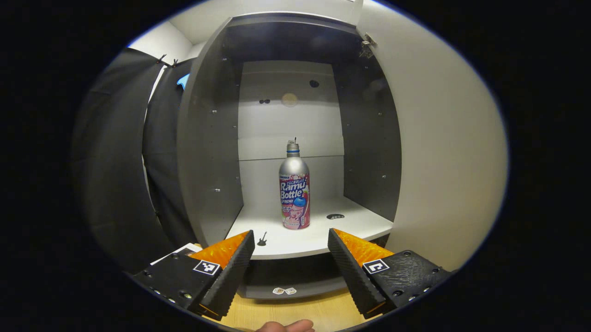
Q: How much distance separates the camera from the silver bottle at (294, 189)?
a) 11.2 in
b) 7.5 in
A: a
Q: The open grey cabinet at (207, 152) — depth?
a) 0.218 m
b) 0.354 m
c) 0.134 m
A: a
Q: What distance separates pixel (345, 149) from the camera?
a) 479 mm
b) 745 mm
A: a
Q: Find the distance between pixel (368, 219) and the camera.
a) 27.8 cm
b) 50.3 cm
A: a
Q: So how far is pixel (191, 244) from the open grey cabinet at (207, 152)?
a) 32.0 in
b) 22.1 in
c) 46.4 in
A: b
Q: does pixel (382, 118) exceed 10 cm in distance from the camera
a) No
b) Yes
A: b
